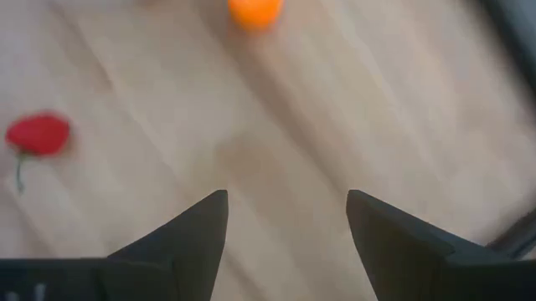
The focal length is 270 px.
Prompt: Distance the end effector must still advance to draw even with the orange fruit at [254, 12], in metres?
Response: 0.184 metres ahead.

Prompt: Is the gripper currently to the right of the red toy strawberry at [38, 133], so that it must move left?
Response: yes

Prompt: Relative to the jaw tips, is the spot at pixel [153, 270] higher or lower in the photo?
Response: The spot at pixel [153, 270] is lower in the photo.

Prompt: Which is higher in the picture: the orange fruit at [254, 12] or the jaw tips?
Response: In the picture, the orange fruit at [254, 12] appears higher than the jaw tips.

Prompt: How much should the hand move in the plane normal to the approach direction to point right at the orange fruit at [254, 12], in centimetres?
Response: Move the gripper 2.2 centimetres left and 8.9 centimetres up.

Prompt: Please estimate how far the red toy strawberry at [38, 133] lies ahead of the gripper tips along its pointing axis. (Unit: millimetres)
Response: Approximately 126 millimetres.

